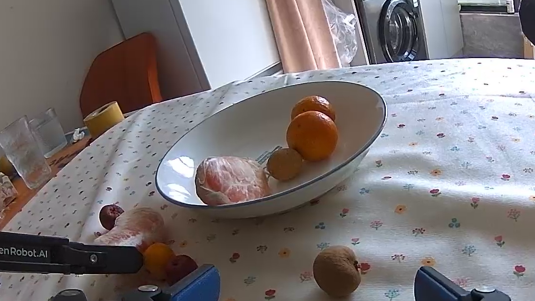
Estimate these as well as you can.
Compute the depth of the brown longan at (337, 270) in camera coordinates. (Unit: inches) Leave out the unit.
7.2

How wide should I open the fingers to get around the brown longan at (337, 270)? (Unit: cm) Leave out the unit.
2.5

